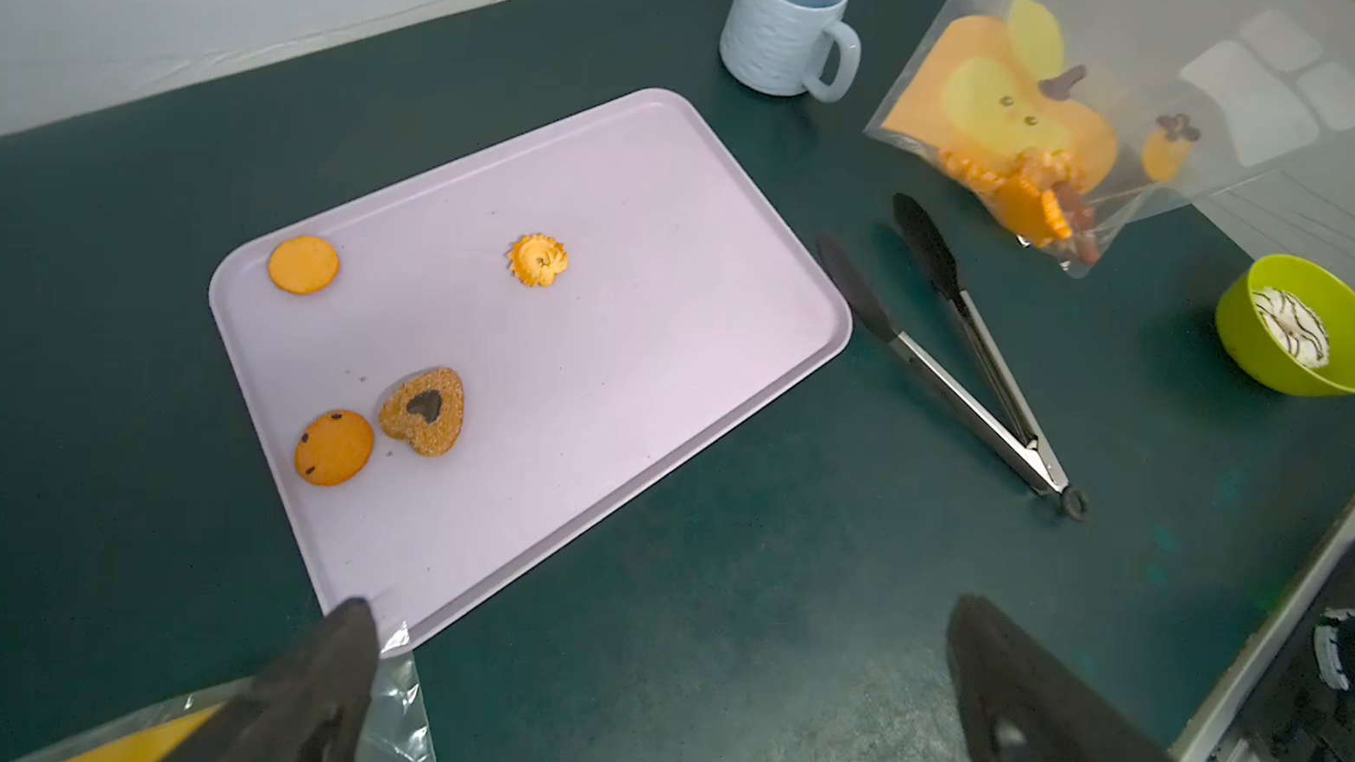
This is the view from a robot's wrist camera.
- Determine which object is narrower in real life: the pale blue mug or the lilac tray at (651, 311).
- the pale blue mug
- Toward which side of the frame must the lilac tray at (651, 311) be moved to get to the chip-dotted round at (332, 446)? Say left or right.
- left
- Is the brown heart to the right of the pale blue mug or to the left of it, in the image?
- left
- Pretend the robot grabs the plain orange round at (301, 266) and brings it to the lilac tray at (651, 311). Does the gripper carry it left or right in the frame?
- right
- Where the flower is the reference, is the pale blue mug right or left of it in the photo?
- right
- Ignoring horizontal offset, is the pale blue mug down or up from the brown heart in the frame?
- up
